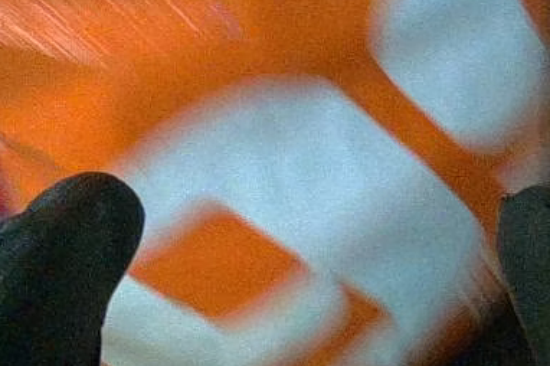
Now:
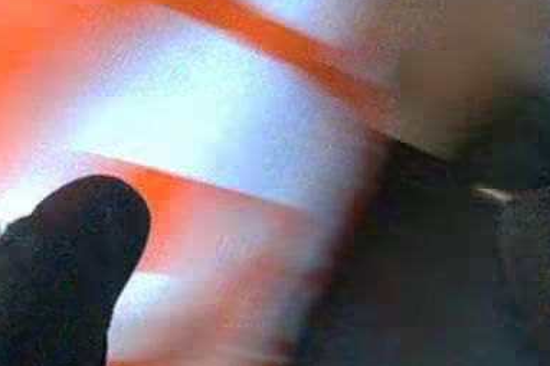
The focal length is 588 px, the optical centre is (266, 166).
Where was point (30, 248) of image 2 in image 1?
on the gripper
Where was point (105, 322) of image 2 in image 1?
on the gripper
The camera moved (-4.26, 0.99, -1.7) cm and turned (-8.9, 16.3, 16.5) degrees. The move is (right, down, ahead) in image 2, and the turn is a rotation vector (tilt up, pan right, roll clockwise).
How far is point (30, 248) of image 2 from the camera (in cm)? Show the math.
Match in image 1: it moves with the camera, so can't triangulate
Depth by eye ≈ 7.3 cm
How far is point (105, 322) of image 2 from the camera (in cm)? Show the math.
Match in image 1: it moves with the camera, so can't triangulate
Depth by eye ≈ 8.8 cm
